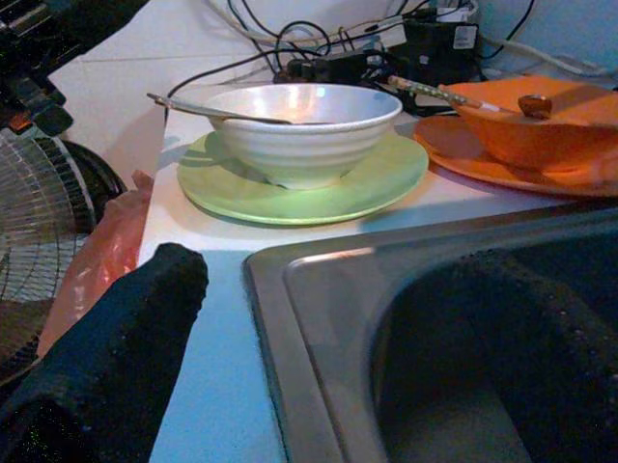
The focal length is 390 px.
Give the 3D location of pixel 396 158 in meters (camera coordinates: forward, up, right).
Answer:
(0.349, 0.063, 0.078)

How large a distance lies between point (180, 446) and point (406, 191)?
0.22 metres

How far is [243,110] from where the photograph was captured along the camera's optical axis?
0.37 m

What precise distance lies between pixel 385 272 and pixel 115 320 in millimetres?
183

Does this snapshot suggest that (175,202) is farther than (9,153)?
No

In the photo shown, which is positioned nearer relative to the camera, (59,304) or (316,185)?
(316,185)

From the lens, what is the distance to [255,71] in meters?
0.79

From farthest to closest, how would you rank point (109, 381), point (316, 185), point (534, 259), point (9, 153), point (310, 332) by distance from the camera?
1. point (9, 153)
2. point (316, 185)
3. point (534, 259)
4. point (310, 332)
5. point (109, 381)

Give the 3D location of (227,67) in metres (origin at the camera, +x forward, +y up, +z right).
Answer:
(0.769, 0.322, -0.164)

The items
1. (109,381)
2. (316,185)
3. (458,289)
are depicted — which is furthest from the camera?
(316,185)

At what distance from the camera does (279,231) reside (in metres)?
0.27

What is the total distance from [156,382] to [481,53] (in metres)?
0.74

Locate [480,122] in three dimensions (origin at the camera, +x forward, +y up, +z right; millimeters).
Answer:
(336, 93, 148)

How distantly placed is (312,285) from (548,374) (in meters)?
0.15

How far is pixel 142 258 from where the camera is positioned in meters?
0.25

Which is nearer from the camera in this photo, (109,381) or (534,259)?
(109,381)

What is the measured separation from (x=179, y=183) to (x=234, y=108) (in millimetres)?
87

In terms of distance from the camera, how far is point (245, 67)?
2.546ft

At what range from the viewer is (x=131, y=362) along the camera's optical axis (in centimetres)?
6.4

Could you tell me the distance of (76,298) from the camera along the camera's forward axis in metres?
0.49

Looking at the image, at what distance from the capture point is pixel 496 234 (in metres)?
0.27

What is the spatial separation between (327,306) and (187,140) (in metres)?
0.34

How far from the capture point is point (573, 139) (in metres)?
0.30
